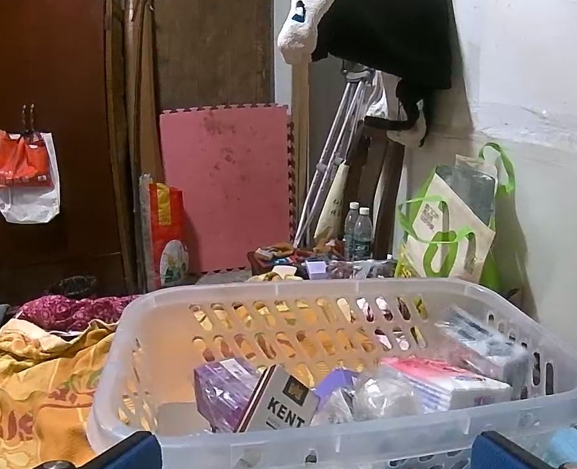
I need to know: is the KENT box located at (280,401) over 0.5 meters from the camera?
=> no
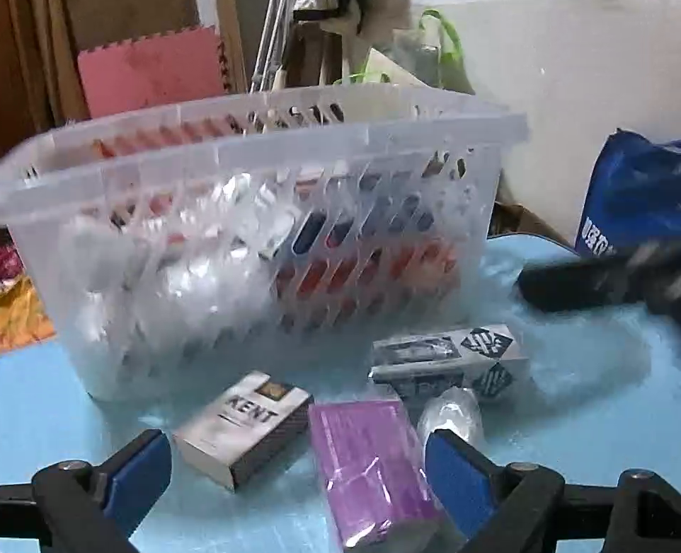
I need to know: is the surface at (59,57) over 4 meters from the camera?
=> no
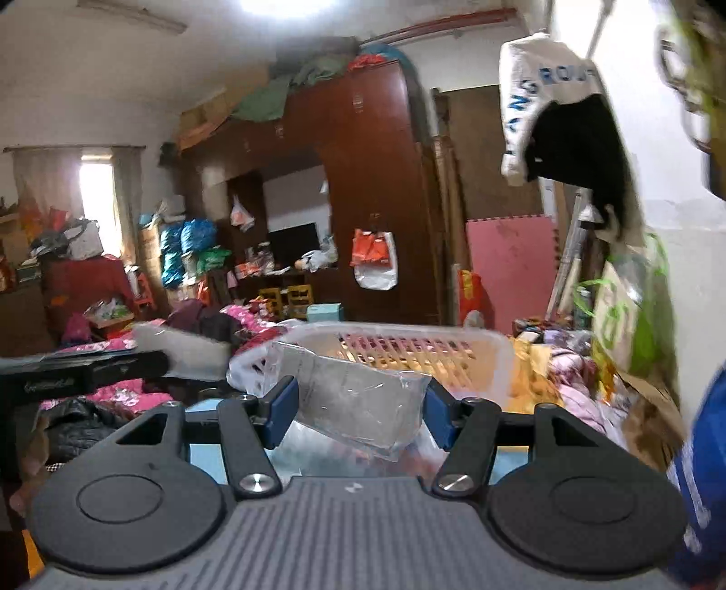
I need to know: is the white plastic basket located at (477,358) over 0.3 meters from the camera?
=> yes
